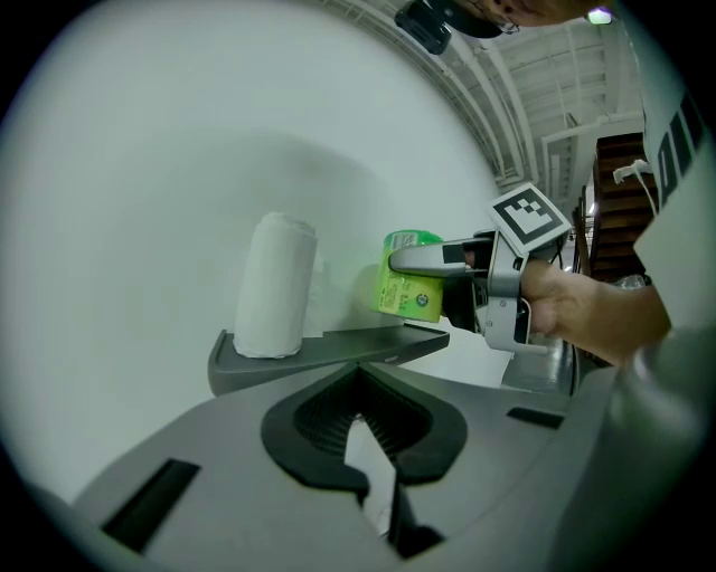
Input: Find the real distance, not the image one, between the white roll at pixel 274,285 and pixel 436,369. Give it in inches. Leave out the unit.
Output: 17.1
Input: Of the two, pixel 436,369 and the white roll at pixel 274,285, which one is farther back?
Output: pixel 436,369
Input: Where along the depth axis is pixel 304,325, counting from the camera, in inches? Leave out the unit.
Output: 7.1
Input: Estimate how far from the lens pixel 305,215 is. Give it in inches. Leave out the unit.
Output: 8.0
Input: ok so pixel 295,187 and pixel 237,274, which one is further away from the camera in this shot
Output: pixel 295,187
